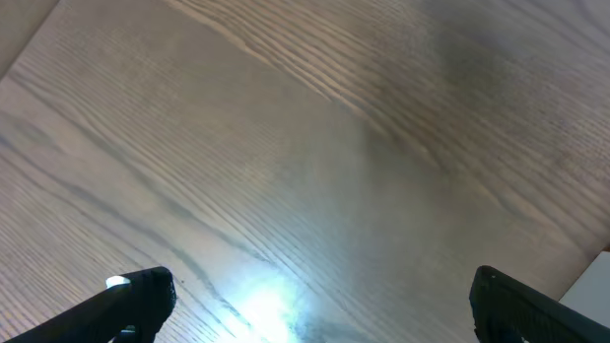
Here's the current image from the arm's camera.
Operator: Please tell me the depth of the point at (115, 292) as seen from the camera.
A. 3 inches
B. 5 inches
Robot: A. 3 inches
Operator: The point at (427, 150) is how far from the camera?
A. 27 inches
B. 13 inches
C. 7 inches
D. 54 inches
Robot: B. 13 inches
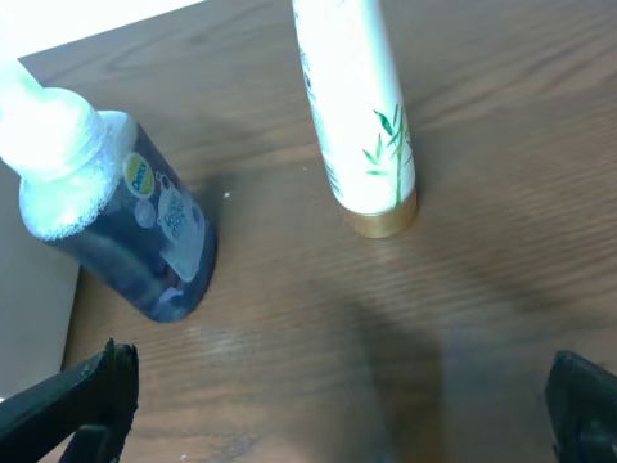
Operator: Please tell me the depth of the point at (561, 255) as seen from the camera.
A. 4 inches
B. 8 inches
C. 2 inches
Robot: B. 8 inches
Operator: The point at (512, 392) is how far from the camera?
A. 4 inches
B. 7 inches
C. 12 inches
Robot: B. 7 inches
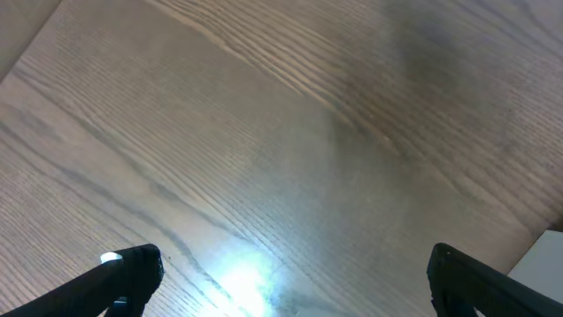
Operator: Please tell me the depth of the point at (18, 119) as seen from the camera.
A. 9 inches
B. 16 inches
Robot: B. 16 inches
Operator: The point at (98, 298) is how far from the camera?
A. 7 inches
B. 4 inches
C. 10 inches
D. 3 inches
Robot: D. 3 inches
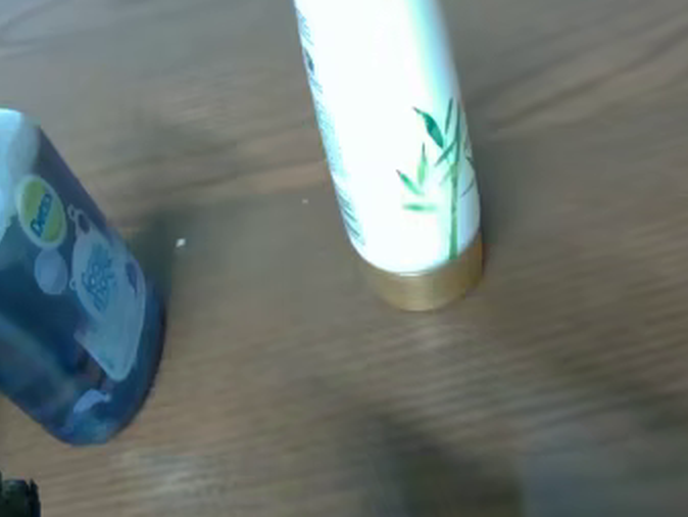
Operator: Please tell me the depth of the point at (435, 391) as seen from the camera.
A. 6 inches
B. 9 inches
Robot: B. 9 inches
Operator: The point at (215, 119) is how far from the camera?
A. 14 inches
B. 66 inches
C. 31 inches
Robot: A. 14 inches
